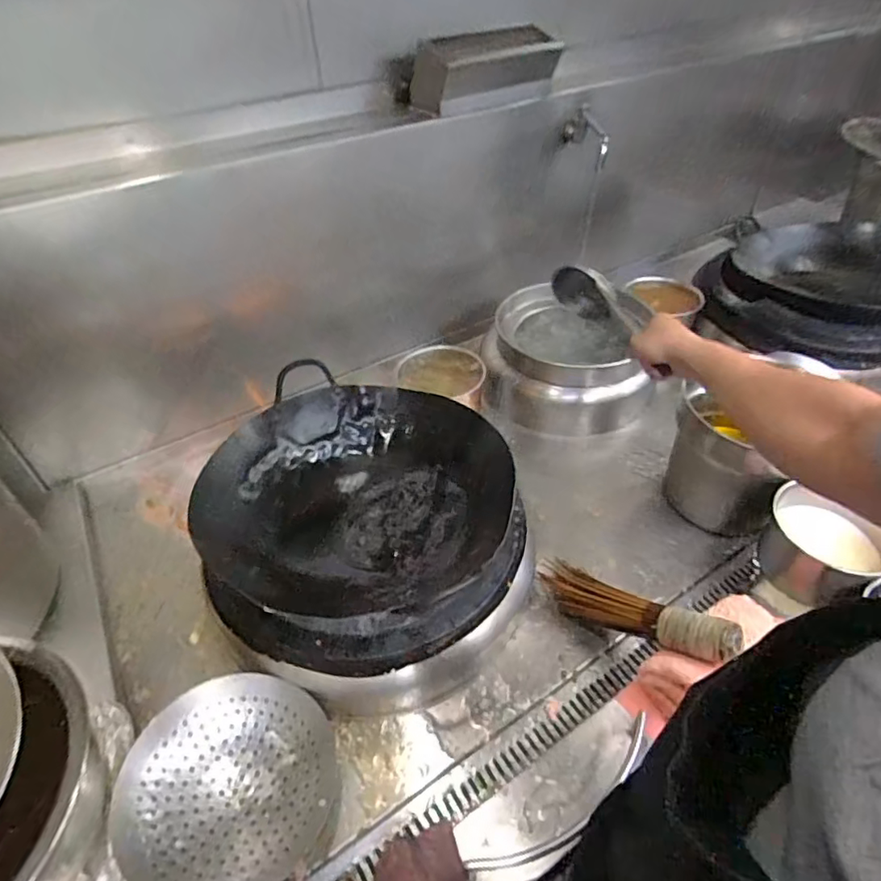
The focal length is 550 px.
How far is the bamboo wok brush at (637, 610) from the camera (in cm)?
73.5
